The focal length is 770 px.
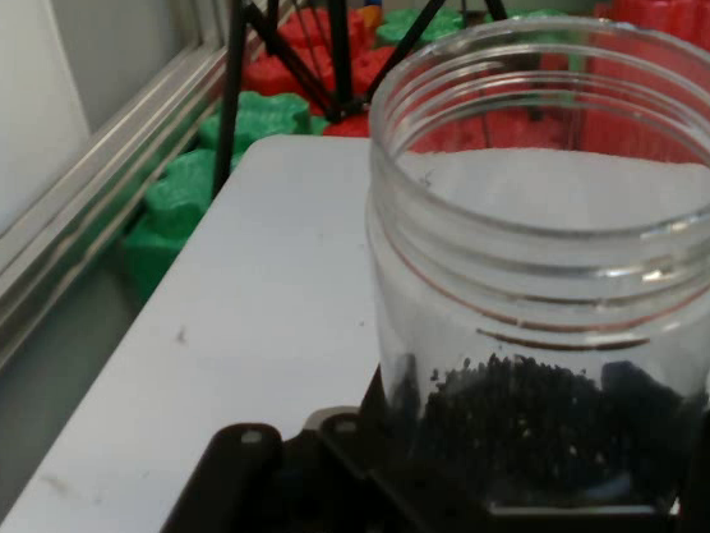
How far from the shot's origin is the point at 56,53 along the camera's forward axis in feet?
2.57

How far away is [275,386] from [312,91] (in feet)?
1.54

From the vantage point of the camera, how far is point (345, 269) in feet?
1.94

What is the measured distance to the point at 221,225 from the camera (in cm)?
65.4

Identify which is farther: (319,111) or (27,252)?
(319,111)

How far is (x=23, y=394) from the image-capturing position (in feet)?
2.56

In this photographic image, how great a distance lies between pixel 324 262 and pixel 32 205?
30.4 cm

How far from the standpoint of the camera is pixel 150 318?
558mm

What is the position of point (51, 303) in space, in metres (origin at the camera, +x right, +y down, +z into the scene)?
(-0.261, 0.032, 0.675)

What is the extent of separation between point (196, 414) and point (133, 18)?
1.994ft

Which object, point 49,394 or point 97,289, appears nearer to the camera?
point 49,394

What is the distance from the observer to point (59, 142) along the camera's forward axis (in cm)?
79.6

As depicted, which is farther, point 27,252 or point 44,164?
point 44,164

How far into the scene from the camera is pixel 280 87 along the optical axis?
1021 mm

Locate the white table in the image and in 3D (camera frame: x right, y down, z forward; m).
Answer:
(249, 332), at (-0.073, 0.046, 0.539)

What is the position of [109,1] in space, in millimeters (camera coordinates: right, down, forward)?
(-274, -296, 870)

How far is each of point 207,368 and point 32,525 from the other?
5.42 inches

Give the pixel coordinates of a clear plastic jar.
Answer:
(563, 256)

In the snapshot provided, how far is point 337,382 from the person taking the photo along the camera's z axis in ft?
1.62
